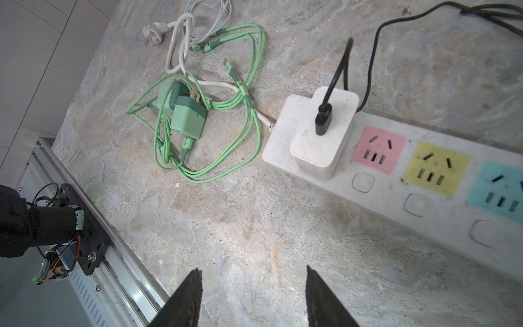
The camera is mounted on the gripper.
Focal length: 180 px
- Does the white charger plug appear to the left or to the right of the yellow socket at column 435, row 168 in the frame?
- left
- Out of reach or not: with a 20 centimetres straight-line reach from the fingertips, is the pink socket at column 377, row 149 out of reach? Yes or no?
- no
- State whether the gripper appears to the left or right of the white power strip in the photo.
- left
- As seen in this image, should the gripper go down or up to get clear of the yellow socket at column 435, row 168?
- down
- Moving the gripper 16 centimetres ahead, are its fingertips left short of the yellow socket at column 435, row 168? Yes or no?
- no
